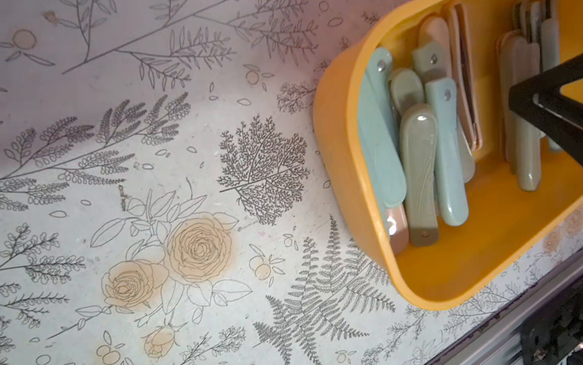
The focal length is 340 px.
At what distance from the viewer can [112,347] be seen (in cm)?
19.8

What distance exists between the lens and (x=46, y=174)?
174 millimetres

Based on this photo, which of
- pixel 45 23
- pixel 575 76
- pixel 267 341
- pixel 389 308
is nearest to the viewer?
pixel 45 23

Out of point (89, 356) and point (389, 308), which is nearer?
point (89, 356)

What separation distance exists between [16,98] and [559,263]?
0.475 m

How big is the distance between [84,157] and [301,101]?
12.3 cm

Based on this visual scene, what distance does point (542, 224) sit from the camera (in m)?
0.228

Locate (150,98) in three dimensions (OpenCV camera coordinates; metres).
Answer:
(-0.074, -0.041, 0.186)

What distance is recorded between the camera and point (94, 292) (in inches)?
7.46

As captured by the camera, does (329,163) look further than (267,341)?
No

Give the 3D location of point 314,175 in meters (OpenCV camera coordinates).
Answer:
(0.016, -0.004, 0.229)

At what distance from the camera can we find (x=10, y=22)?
0.527 feet

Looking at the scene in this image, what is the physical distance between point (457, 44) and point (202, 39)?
0.163 m

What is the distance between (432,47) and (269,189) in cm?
13.6

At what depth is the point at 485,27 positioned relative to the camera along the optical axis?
258 mm

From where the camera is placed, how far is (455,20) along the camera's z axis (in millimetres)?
220

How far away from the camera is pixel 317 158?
22.8 centimetres

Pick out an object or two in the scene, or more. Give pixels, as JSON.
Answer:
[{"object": "yellow-orange storage box", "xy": [336, 138]}]
